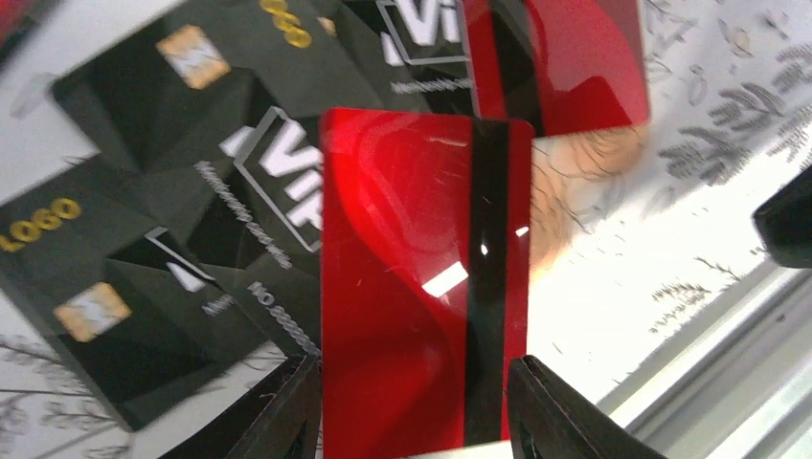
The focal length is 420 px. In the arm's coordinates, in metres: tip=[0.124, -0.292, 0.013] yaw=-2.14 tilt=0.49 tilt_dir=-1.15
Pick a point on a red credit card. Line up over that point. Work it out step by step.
Red credit card: at (421, 268)
Going straight down, the gripper lands at: (408, 367)
Error right in the picture ≈ 0.003 m
Error up in the picture ≈ 0.025 m
Picture right, in the arm's axes = (cos(yaw), sin(yaw)) = (cos(-2.14), sin(-2.14)) = (-0.539, -0.842)
Picture up, in the arm's axes = (-sin(yaw), cos(yaw)) = (0.842, -0.539)
Move = error right × picture right + error up × picture up = 0.003 × (-0.539, -0.842) + 0.025 × (0.842, -0.539) = (0.019, -0.016) m
Target = tip + move = (0.124, -0.292) + (0.019, -0.016) = (0.143, -0.308) m
Distance to move = √(0.019² + (-0.016)²) = 0.025 m
Lined up to begin with (within 0.02 m)? 0.025 ≥ 0.02, so no
